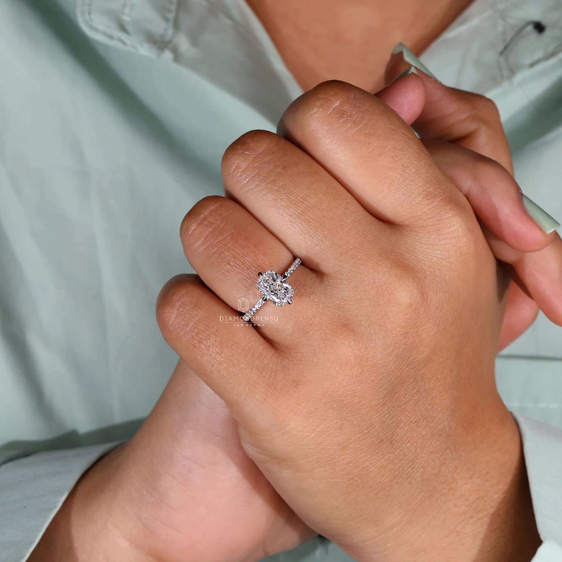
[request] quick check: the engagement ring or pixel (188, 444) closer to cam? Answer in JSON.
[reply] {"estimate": "engagement ring"}
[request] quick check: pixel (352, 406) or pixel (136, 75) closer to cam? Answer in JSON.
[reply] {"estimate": "pixel (352, 406)"}
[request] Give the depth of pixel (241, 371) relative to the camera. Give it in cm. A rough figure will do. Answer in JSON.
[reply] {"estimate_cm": 19}
